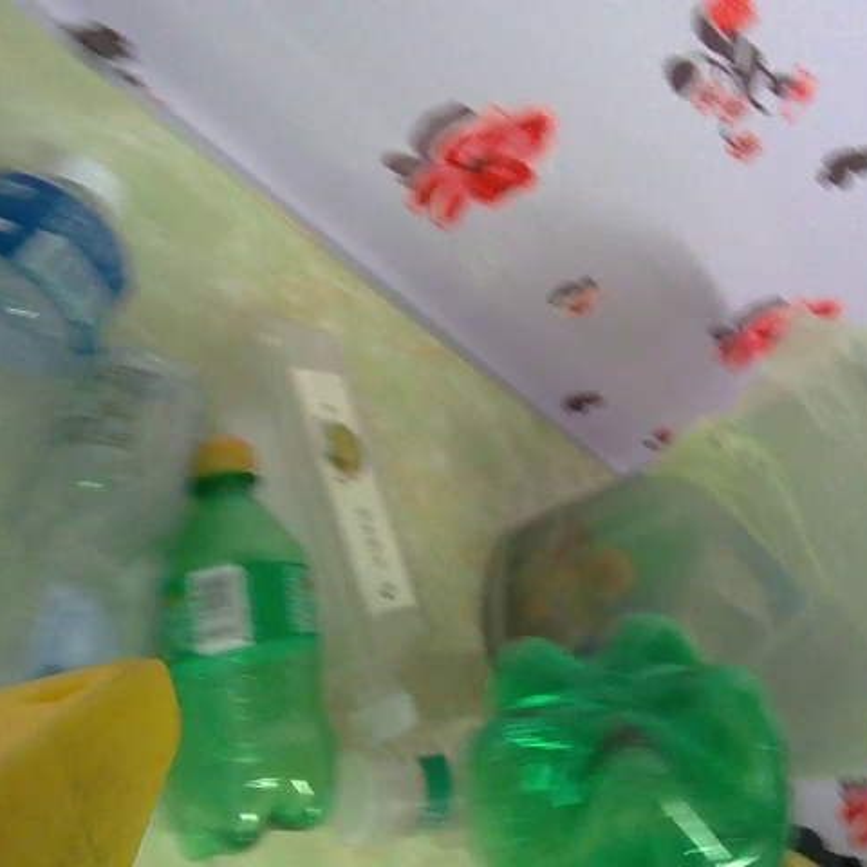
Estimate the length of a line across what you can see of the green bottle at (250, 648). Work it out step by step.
Actual size ≈ 5.6 cm
Edge pixels: (165, 649), (318, 648)
Size in the image = √((318 − 165)² + (649 − 648)²) = 153 px
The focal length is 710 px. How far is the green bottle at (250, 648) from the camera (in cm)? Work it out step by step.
Depth = focal length × actual size ÷ size in the image = 710 × 5.6 ÷ 153 = 26.0 cm
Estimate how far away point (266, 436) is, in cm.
33.3
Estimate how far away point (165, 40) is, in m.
0.411
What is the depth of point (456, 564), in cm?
48.0
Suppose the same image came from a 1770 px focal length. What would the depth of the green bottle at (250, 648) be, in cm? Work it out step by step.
Depth = focal length × actual size ÷ size in the image = 1770 × 5.6 ÷ 153 = 64.8 cm
